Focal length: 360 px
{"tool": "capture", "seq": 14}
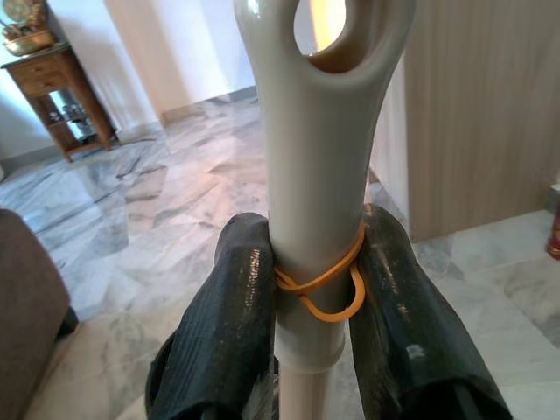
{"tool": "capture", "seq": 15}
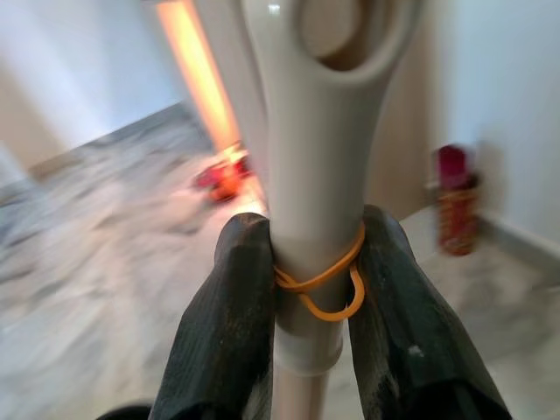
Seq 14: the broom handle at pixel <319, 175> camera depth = 0.07 m
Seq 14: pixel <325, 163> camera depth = 0.06 m
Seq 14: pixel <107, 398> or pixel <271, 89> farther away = Pixel <107, 398>
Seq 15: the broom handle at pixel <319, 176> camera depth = 0.07 m
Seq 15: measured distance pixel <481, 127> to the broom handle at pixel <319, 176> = 0.95 m
